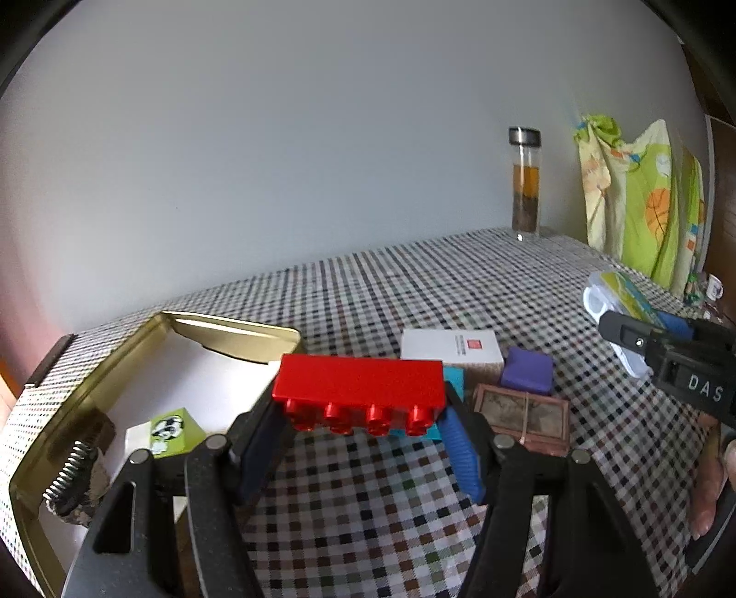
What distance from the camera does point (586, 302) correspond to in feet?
0.454

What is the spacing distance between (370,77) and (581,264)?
17.15 inches

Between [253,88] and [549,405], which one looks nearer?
[549,405]

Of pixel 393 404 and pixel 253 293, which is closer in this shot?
pixel 393 404

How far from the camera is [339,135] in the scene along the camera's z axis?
0.351 m

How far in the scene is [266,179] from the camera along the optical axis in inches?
14.22

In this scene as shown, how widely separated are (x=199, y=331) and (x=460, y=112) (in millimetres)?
496

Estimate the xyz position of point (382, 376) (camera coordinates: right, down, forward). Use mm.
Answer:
(8, 22, 96)

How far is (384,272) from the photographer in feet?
1.218

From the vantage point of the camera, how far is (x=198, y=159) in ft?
1.039

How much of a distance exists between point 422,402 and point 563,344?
0.203m

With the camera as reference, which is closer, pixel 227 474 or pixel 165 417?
pixel 227 474

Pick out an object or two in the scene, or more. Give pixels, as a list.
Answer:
- gold tin [83, 390]

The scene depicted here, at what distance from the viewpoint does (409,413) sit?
0.091m

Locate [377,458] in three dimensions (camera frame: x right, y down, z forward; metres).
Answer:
(0.010, 0.087, 0.152)

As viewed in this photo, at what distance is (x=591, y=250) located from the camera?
1.265 feet

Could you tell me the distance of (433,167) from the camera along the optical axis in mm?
405

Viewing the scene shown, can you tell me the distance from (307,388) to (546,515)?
145 millimetres
